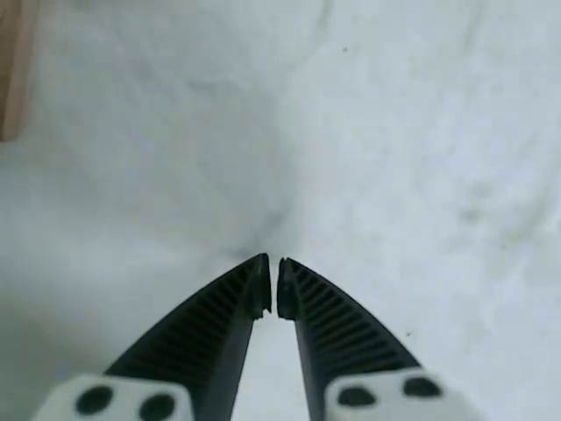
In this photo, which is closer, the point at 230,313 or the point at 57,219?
the point at 230,313

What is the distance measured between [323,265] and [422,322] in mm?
40

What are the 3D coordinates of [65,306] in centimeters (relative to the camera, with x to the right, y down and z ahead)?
(-7.5, 3.2, 13.2)

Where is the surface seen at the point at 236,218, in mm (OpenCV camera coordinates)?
(-17, 2, 121)

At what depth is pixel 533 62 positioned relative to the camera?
0.106 meters

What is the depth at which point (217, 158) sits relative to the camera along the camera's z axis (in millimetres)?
115

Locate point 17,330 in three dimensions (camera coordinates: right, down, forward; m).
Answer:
(-0.094, 0.041, 0.136)

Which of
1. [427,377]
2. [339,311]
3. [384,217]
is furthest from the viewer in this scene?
[384,217]

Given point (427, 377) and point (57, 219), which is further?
point (57, 219)

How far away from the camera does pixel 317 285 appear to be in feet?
0.360

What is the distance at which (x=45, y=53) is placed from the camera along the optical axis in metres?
0.105

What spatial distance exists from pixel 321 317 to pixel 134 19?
90 millimetres

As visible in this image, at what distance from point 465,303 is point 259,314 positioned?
0.069 m

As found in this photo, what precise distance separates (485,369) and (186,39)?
0.145 meters

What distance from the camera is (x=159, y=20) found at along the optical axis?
102 mm

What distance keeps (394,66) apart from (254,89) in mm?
38

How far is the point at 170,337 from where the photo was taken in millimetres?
92

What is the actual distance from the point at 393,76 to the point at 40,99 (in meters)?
0.097

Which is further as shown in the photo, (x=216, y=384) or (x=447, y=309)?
(x=447, y=309)

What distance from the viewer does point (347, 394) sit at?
74 mm

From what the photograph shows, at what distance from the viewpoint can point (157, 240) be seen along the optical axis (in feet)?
0.406

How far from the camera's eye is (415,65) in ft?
0.348

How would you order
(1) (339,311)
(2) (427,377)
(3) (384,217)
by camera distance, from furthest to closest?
(3) (384,217) → (1) (339,311) → (2) (427,377)
